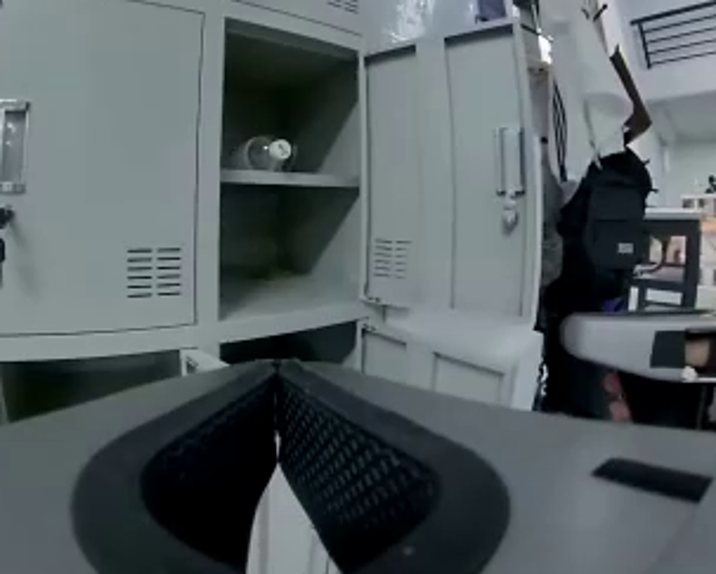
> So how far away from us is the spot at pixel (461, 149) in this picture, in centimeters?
49.4 centimeters
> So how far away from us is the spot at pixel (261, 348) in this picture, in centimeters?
94.7 centimeters
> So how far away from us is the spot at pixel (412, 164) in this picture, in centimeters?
53.4 centimeters
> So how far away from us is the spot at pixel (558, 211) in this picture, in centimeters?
119.1 centimeters
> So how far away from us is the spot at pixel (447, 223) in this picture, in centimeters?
51.7 centimeters
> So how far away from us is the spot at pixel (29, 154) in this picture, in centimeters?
26.3 centimeters
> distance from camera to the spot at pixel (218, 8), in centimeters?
35.1 centimeters
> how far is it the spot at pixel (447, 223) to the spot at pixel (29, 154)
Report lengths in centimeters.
54.7 centimeters
